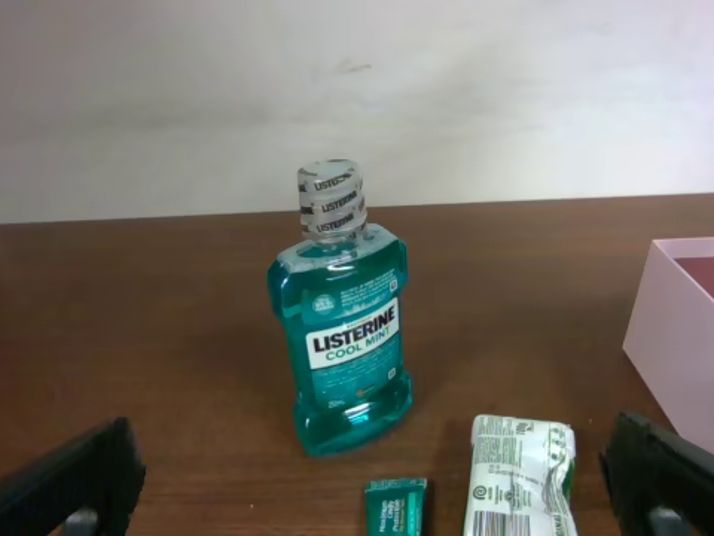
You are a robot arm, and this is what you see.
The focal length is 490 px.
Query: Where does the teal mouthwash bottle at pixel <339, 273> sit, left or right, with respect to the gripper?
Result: Left
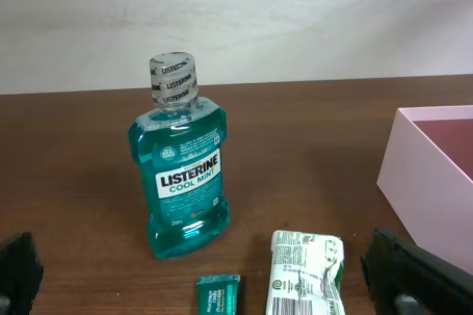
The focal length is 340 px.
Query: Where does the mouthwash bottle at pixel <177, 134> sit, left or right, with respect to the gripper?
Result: Left
